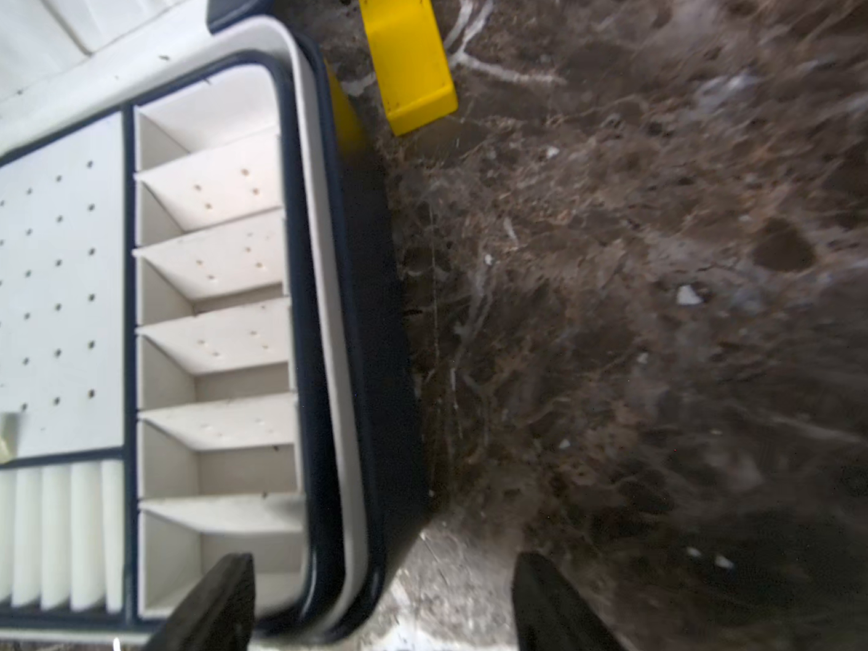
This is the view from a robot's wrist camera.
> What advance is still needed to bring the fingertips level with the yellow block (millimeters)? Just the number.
135
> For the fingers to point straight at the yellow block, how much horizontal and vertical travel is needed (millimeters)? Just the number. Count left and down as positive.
-11, -107
